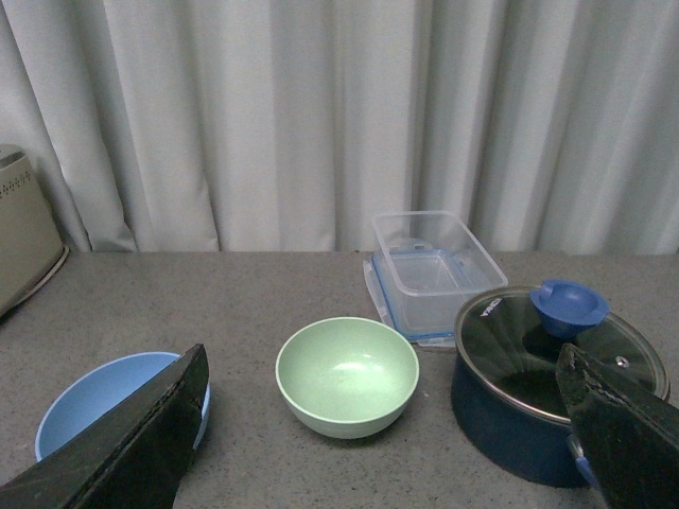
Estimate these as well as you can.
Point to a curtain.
(266, 118)
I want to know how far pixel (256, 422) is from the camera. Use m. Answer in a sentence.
It's 0.407 m away.
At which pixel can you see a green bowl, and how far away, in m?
(347, 373), 0.446 m
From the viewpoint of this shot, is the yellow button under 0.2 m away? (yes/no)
I can't see the yellow button here.
